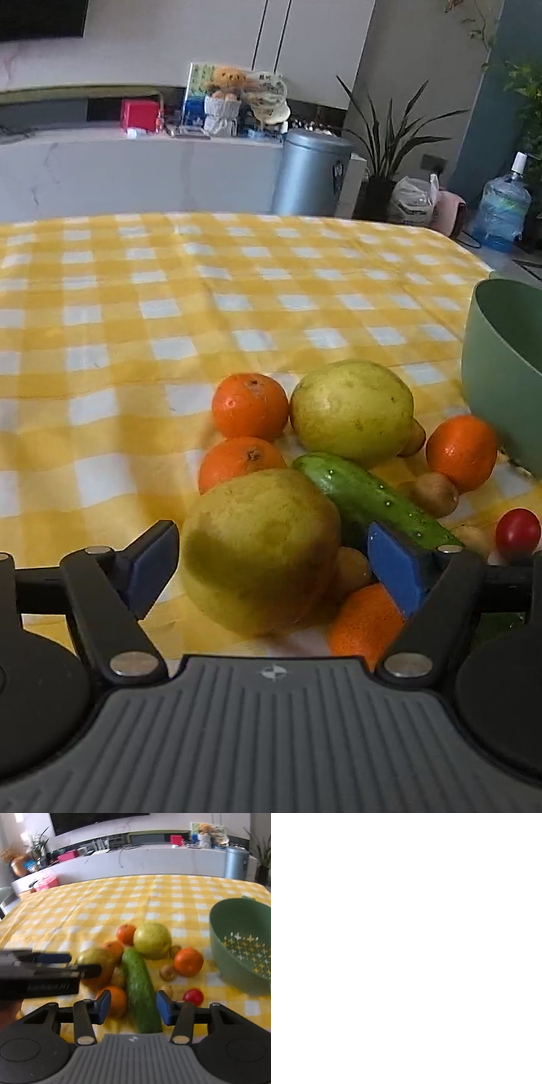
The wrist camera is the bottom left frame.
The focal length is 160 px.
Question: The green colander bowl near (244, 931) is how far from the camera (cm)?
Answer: 28.5 cm.

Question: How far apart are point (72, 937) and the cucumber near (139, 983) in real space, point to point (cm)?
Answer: 22.4 cm.

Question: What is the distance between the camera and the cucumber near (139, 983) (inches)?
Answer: 8.4 in.

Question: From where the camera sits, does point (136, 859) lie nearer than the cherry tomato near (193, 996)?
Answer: No.

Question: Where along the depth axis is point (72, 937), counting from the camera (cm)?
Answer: 36.1 cm.

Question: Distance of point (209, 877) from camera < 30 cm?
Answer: No.

